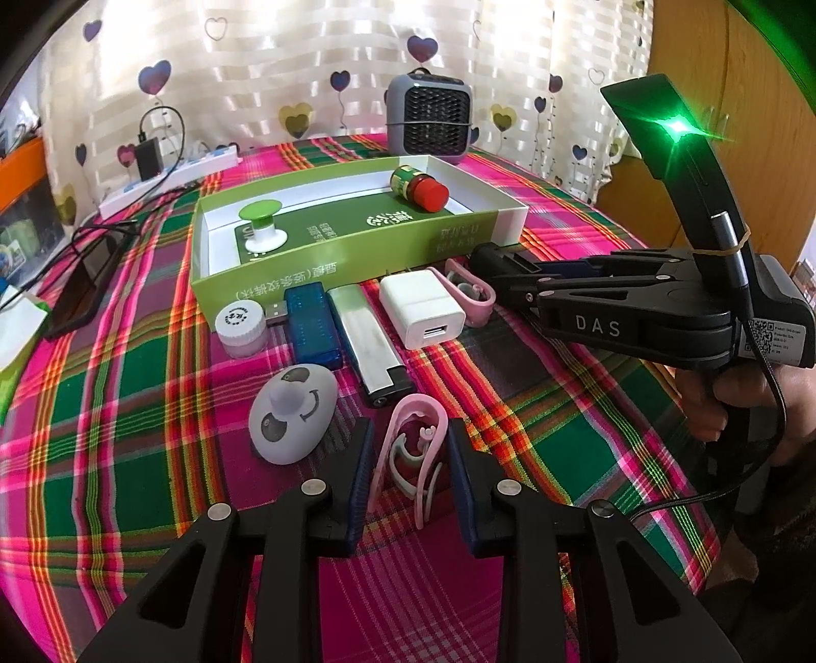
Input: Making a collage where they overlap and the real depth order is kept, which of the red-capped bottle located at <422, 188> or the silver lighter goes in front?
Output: The silver lighter
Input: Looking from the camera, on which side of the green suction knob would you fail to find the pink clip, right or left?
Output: Left
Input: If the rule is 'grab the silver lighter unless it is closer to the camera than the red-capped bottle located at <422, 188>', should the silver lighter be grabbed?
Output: No
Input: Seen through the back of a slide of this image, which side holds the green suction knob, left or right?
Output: Right
